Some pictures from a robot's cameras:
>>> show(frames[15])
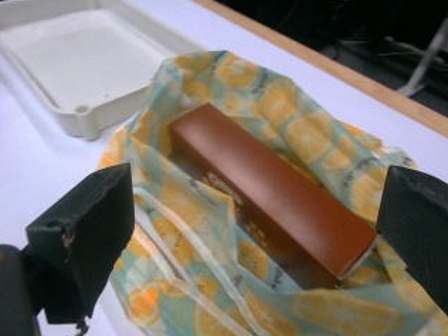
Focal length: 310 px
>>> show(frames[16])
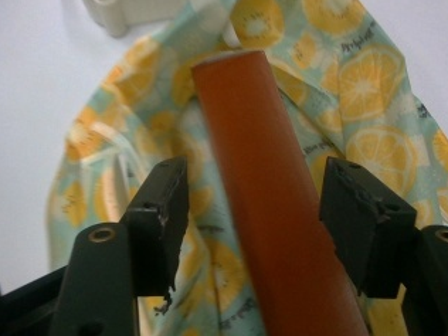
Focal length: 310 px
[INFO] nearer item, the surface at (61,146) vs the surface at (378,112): The surface at (378,112).
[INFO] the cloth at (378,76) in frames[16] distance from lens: 0.193 m.
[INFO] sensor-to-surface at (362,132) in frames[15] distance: 0.316 m.
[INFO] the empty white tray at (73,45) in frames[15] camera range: 0.465 m.
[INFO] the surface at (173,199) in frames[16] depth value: 0.086 m.
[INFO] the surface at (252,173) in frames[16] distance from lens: 0.171 m.
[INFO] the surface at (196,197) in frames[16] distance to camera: 0.220 m.
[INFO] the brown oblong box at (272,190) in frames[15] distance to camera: 0.234 m.
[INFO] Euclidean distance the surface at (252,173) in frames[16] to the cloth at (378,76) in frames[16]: 0.104 m.
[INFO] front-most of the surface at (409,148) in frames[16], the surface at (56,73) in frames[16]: The surface at (409,148) in frames[16].
